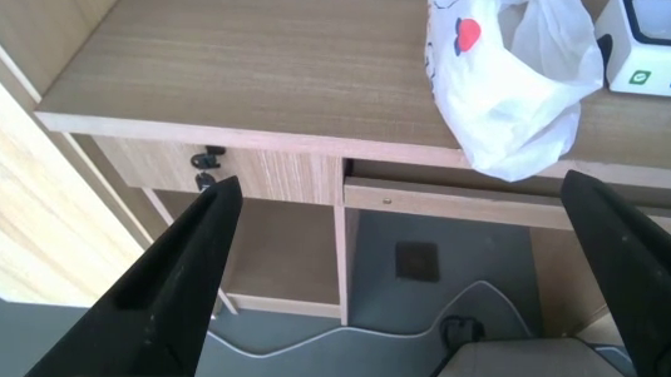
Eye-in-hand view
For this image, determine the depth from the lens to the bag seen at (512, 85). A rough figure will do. 314 mm
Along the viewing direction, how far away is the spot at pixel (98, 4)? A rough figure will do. 533 mm
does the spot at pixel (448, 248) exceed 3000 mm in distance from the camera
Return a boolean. false
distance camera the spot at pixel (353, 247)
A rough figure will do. 844 mm
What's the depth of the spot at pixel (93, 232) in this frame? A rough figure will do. 672 mm
